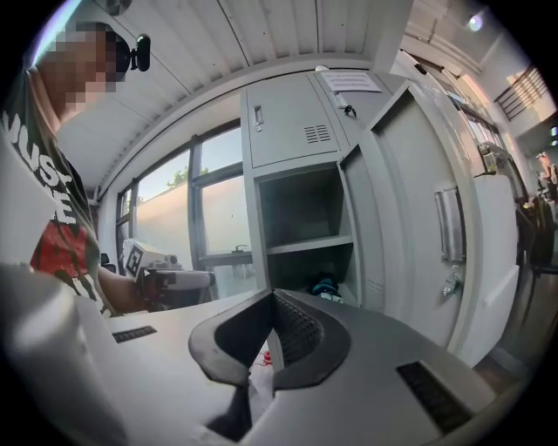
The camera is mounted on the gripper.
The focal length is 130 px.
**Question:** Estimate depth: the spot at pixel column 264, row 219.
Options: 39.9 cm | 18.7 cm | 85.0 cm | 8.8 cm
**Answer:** 39.9 cm

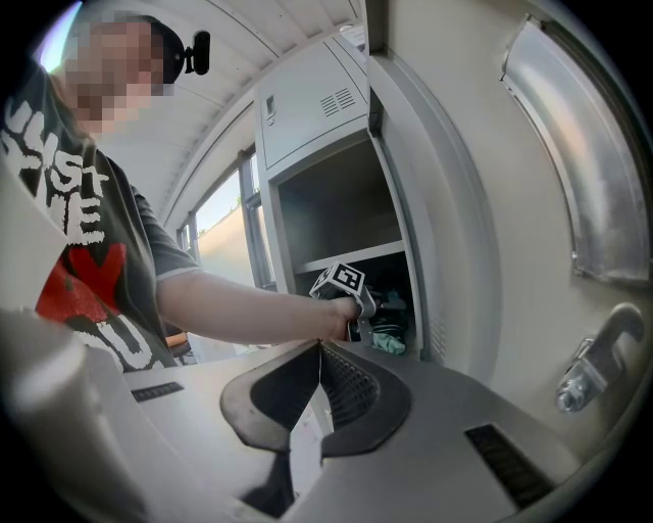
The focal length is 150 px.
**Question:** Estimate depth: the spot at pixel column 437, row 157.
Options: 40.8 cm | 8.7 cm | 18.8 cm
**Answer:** 8.7 cm

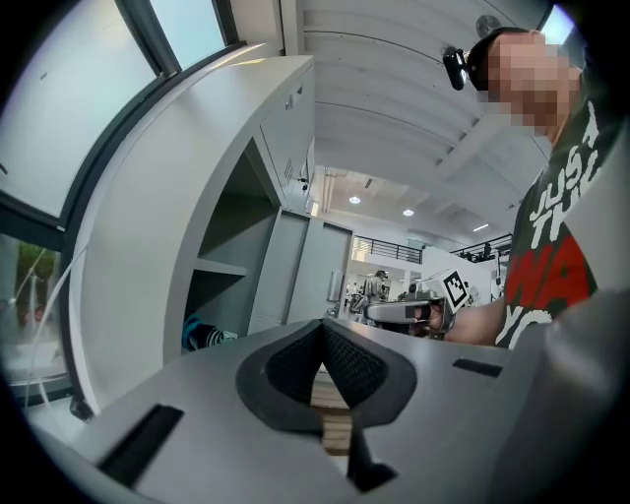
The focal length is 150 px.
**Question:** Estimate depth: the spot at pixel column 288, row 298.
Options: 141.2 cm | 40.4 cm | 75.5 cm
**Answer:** 40.4 cm

